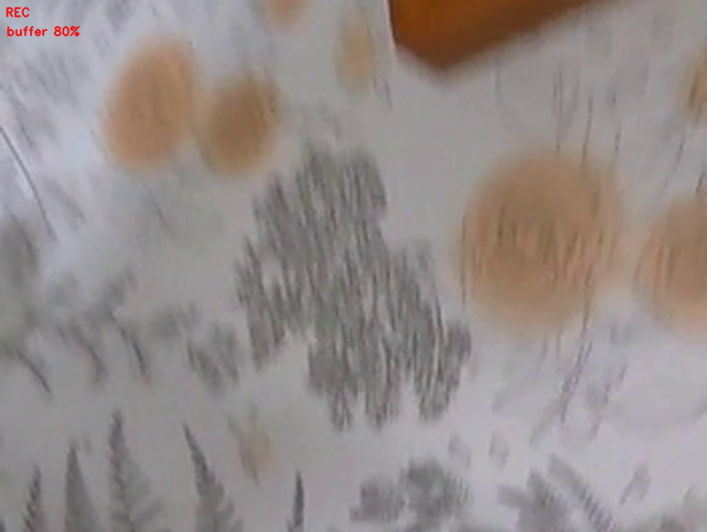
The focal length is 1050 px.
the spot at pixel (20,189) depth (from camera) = 14.4in
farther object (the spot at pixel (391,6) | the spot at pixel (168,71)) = the spot at pixel (168,71)
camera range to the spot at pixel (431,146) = 10.1in
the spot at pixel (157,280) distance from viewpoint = 12.3in
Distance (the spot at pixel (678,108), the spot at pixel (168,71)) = 6.7in
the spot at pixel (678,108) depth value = 8.4in
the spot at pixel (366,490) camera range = 9.7in
